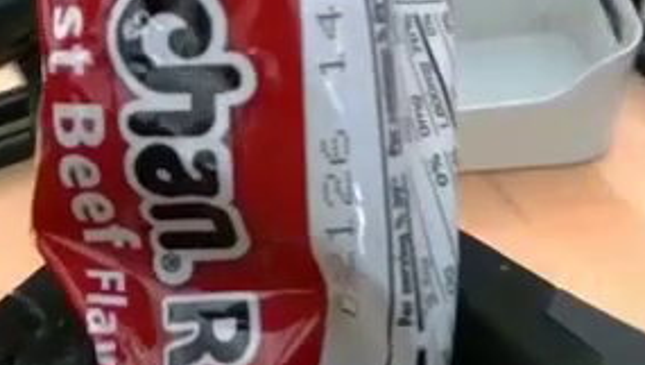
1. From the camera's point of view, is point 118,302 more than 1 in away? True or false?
True
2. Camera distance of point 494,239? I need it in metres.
Around 0.425 m
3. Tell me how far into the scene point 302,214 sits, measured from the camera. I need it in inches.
Around 2.6 in
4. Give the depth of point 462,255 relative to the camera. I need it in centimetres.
Around 8.9 cm
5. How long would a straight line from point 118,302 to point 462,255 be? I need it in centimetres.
Around 4.0 cm
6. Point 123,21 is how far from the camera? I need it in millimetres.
Around 62 mm
